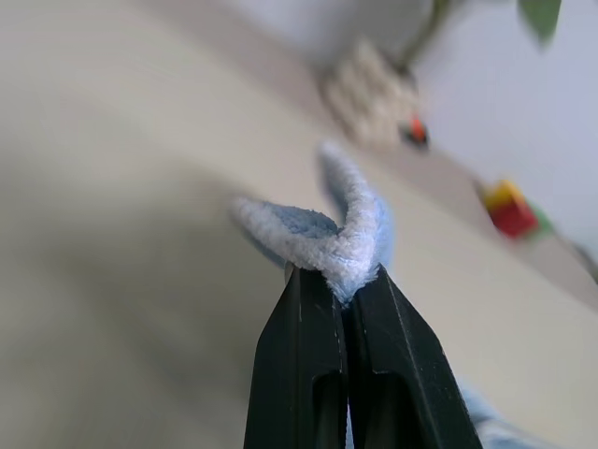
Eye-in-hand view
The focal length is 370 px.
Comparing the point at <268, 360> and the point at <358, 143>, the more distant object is the point at <358, 143>.
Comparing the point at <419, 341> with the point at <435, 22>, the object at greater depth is the point at <435, 22>.
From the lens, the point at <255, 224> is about 9.2 cm away.
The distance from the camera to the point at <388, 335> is 6.3 cm.
